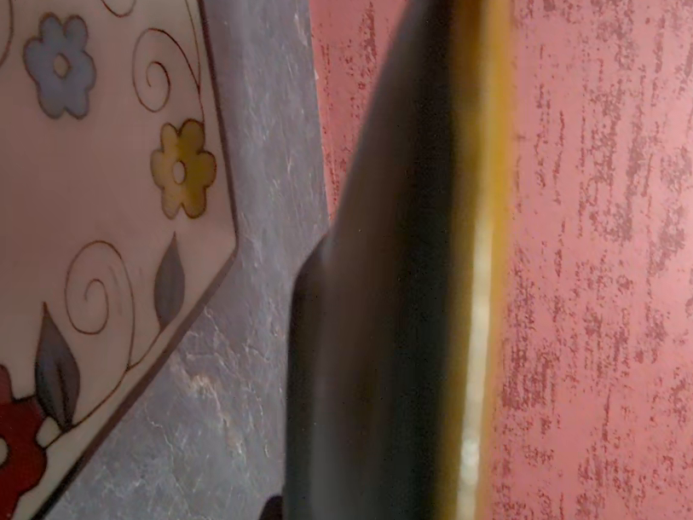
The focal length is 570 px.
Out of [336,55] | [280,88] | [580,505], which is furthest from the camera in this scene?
[580,505]

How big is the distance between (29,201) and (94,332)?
57 millimetres

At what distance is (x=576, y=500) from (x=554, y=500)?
0.024m

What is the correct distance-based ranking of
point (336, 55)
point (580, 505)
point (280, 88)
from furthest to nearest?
point (580, 505)
point (336, 55)
point (280, 88)

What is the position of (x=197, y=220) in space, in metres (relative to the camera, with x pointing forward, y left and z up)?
(0.296, 0.078, 0.020)

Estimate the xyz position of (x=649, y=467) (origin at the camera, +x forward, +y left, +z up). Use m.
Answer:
(0.641, -0.318, -0.200)

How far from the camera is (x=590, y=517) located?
690 millimetres

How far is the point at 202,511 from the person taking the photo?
34.6 cm

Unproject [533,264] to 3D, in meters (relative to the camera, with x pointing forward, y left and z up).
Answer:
(0.577, -0.183, -0.001)

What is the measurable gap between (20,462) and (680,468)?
2.115ft

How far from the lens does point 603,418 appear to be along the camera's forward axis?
0.629 m

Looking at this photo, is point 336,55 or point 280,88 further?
point 336,55

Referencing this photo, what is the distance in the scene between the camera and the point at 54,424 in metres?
0.206

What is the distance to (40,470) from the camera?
198 mm

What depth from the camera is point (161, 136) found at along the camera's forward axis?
265 mm

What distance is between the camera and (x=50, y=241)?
0.667ft

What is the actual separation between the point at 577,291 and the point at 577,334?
4.5 cm

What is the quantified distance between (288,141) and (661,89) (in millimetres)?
318

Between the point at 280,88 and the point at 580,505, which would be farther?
the point at 580,505

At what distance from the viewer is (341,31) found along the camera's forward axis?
52.5 cm

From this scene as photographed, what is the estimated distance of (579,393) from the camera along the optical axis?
625 millimetres

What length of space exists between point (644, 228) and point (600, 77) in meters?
0.138
